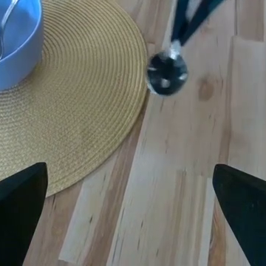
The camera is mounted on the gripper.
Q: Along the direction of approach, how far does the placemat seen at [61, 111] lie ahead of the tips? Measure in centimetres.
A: 18.2 centimetres.
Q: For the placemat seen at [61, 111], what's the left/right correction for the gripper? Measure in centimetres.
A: 7.3 centimetres to the left.
